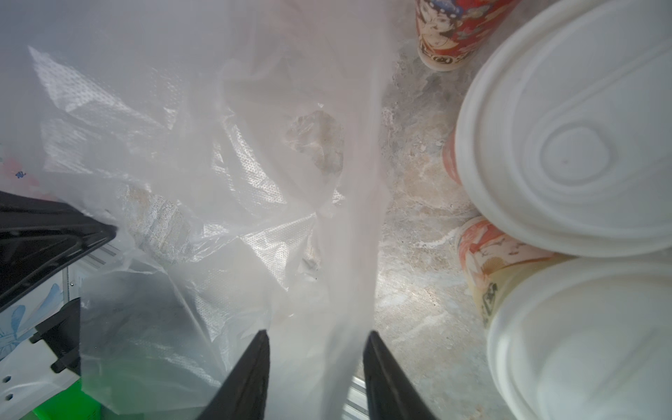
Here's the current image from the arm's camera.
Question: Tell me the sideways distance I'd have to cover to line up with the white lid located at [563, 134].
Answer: Right by 82 mm.

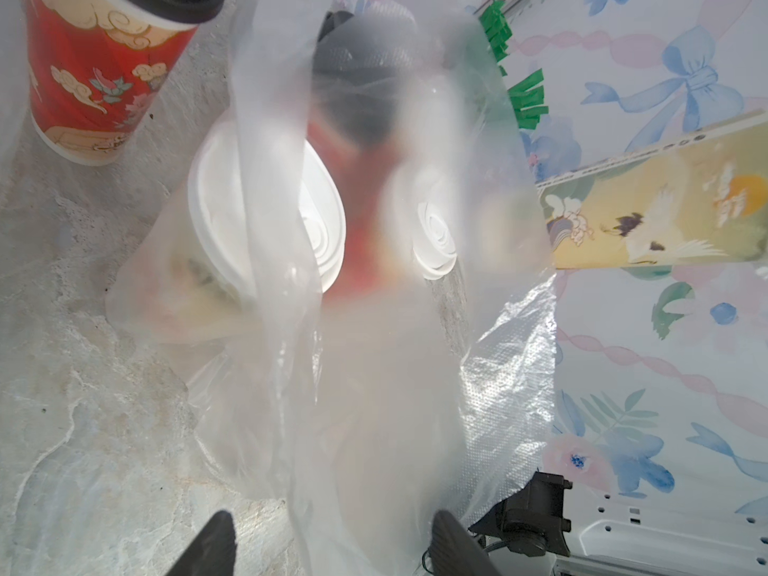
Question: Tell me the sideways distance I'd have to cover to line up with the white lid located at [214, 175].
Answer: Left by 54 mm.

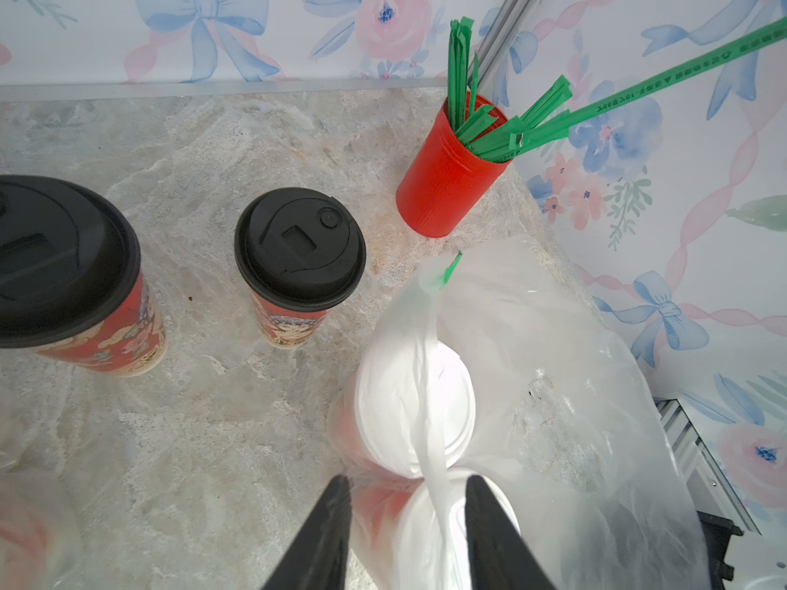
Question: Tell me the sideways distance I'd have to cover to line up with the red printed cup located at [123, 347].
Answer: Left by 202 mm.

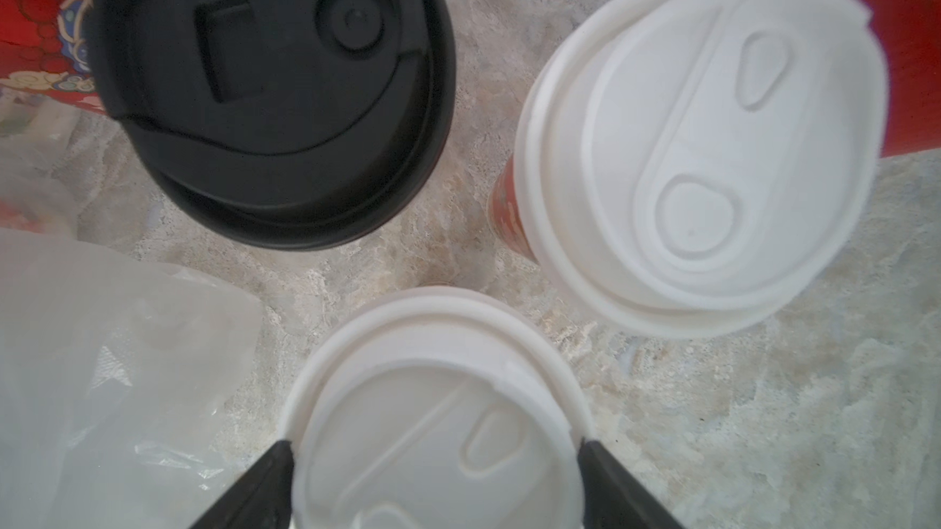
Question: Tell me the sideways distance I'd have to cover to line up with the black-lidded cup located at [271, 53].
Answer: Left by 43 mm.

